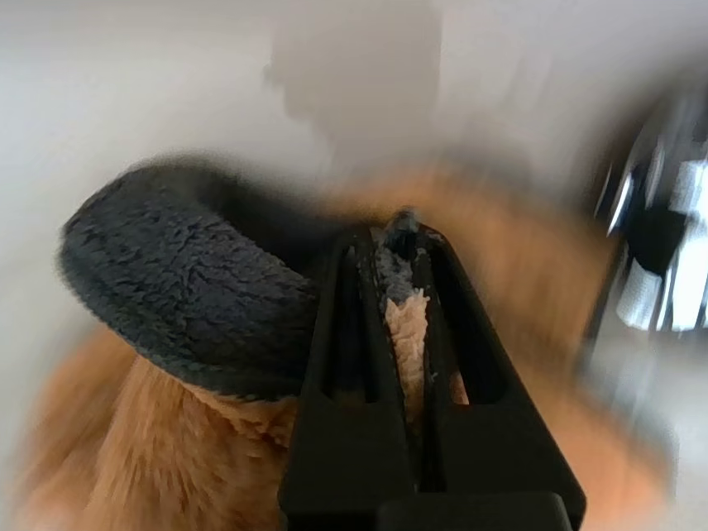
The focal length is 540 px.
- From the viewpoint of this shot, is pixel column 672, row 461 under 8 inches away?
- yep
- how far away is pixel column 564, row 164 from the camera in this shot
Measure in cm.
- about 13.5 centimetres
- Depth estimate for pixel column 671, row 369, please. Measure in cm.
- about 14.9 centimetres
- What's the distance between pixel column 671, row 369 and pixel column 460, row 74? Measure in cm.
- about 9.9 centimetres
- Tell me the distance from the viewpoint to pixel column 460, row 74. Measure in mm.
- about 132 millimetres
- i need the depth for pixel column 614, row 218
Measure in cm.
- about 13.9 centimetres
